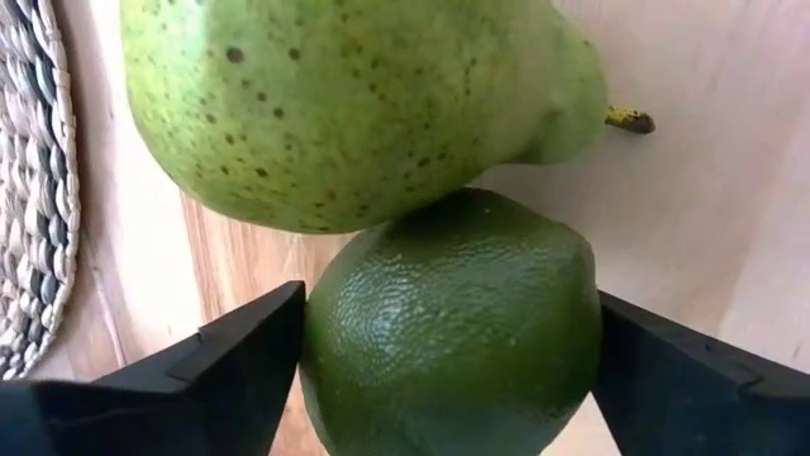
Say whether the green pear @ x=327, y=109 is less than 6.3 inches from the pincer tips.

Yes

